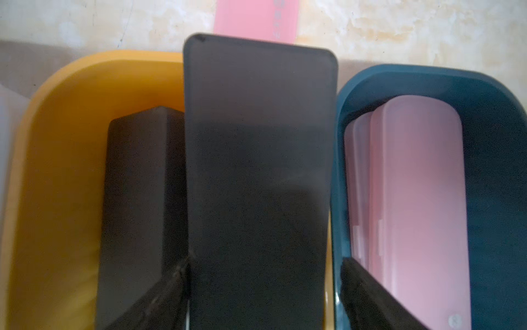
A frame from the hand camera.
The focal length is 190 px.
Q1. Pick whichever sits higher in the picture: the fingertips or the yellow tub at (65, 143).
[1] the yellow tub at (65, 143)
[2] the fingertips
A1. 1

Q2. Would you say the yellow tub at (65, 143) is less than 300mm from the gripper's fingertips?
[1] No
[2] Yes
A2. 2

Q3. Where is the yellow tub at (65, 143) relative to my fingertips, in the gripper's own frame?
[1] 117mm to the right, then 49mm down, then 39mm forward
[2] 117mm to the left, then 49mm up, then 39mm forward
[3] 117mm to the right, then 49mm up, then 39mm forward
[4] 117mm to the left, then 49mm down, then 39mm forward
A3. 2

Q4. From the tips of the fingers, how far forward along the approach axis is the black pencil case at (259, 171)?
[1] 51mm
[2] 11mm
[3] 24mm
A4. 2

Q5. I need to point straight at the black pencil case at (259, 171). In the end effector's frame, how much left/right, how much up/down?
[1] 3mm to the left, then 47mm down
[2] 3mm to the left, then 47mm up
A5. 2

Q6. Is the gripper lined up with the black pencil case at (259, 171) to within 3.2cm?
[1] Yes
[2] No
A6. 2

